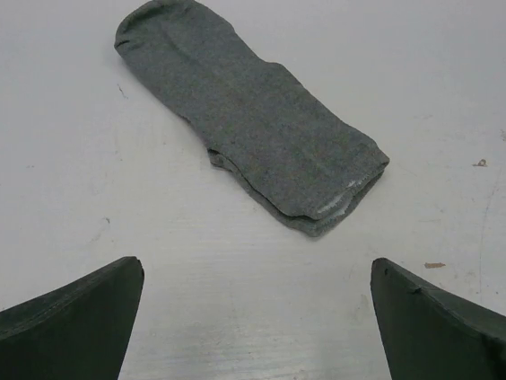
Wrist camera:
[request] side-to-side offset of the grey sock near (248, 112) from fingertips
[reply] 1.0 cm left
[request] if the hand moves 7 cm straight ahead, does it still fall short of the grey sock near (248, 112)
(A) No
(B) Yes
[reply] (B) Yes
